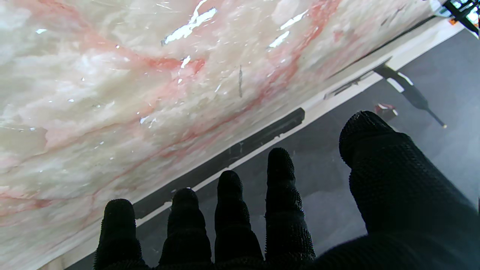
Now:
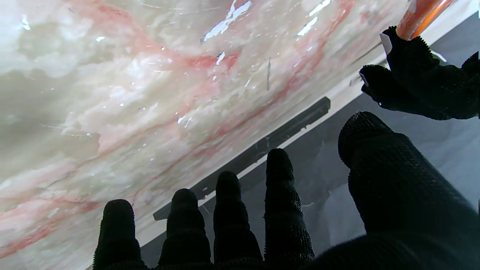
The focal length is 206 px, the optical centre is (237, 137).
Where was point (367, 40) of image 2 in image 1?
[342, 57]
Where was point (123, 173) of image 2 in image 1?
[78, 171]
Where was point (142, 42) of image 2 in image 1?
[92, 38]
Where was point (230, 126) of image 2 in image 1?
[200, 129]
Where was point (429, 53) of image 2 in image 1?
moved
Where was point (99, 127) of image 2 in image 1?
[46, 122]
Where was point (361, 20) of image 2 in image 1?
[335, 38]
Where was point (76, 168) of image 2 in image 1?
[19, 164]
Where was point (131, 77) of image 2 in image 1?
[80, 73]
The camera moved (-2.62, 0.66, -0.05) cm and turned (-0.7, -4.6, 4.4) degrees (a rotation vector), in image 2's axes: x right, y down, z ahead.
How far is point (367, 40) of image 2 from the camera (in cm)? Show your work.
Same point in image 1: (342, 57)
Lens distortion: small
With the camera's turn undone = (342, 57) rotated by (0.7, 4.6, -4.4) degrees = (357, 42)
Parallax in x = 357 - 367 = -10 px
Pixels from centre = 357 - 237 = 120 px
Depth = (focal length * move right - pixels from centre * move ahead) / parallax = (206 * (-2.62) - 120 * (-0.05)) / (-10) = (-539.72 - (-6)) / (-10) = -533.72 / (-10) = 53.4 cm
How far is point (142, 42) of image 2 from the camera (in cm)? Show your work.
Same point in image 1: (92, 38)
Lens distortion: small
With the camera's turn undone = (92, 38) rotated by (0.7, 4.6, -4.4) degrees = (108, 50)
Parallax in x = 108 - 142 = -34 px
Pixels from centre = 108 - 237 = -129 px
Depth = (focal length * move right - pixels from centre * move ahead) / parallax = (206 * (-2.62) - (-129) * (-0.05)) / (-34) = (-539.72 - 6.45) / (-34) = -546.17 / (-34) = 16.1 cm
